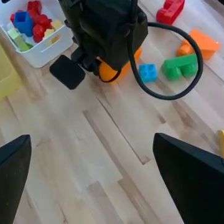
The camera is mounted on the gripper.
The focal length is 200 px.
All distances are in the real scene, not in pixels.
straight-line distance the spot at pixel [59, 50] to the spot at pixel [221, 117]:
36.6cm.
the spot at pixel [38, 104] camera depth:
44.0cm.
depth to the spot at pixel [59, 50]:
46.0cm.
distance to the spot at pixel [221, 117] minus distance to the spot at pixel [200, 204]:
34.5cm.
camera range gap the spot at pixel [155, 70] over the spot at pixel [32, 214]:
6.8cm.
spatial distance the spot at pixel [32, 214] to the spot at pixel [50, 128]:
17.2cm.
depth at the spot at pixel [50, 128]:
42.2cm.
